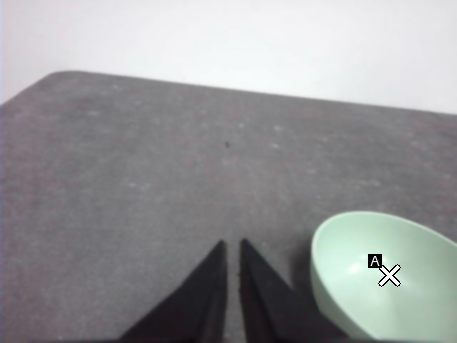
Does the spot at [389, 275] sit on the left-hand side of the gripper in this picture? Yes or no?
no
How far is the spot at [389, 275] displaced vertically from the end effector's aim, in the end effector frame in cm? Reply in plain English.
Target offset 11.7cm down.
